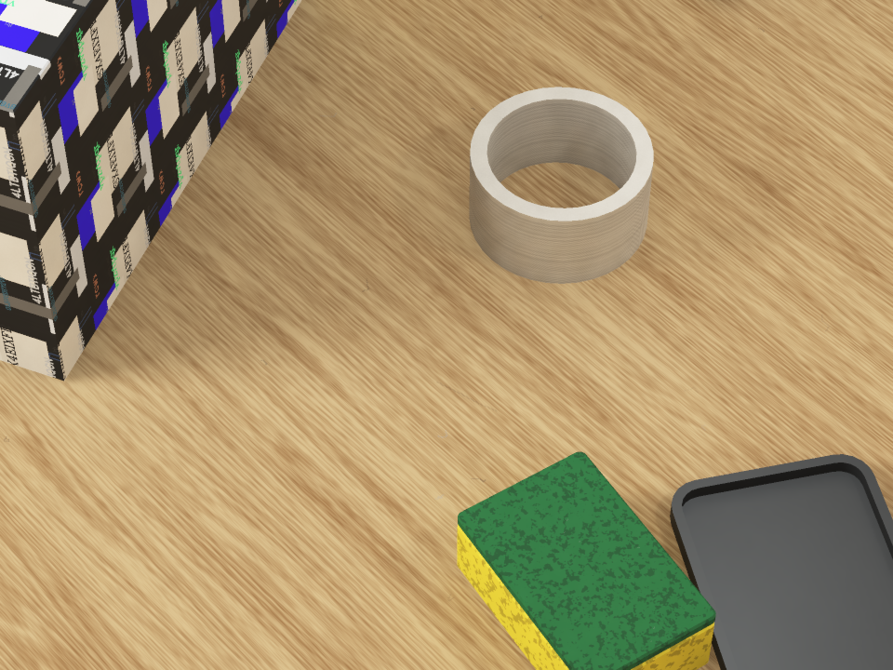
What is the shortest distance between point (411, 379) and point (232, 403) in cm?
8.9

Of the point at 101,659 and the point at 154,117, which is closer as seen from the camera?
the point at 101,659

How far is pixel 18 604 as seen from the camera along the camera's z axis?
1.15 meters

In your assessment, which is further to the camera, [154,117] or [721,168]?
[721,168]

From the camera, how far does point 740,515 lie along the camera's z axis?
1.18 metres

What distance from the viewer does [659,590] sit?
110.8 centimetres

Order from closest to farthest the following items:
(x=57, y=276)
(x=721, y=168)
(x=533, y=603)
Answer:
1. (x=533, y=603)
2. (x=57, y=276)
3. (x=721, y=168)

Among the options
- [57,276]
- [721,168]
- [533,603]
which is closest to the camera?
[533,603]

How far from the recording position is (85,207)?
1192mm

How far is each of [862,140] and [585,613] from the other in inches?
14.42

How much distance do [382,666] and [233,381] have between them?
180mm

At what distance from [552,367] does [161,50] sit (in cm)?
24.8

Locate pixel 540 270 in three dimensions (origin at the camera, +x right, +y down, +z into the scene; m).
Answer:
(0.048, -0.033, 1.268)

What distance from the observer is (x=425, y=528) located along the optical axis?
1.18 metres

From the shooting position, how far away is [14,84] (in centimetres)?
109.5

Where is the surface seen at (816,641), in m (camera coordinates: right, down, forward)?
(0.168, 0.140, 1.136)

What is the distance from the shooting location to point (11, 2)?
112.8cm

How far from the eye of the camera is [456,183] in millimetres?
1317

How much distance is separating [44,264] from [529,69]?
0.33 meters

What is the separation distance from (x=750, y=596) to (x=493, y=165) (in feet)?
0.92

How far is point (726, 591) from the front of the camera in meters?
1.15

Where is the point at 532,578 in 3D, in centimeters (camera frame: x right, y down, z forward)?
(3.8, 10.8, 111.2)

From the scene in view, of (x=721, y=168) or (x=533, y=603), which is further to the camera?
(x=721, y=168)
